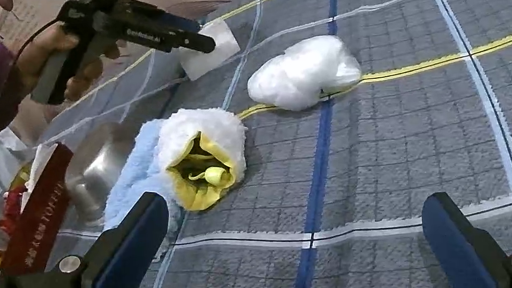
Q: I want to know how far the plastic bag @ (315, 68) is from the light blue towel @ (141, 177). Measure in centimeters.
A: Close to 14.7 cm.
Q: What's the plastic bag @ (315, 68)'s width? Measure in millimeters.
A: It's about 42 mm across.
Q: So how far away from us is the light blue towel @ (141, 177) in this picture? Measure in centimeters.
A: 21.2 cm.
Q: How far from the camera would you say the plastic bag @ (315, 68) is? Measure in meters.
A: 0.207 m or so.
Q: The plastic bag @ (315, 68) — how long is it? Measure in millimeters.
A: Best guess, 75 mm.
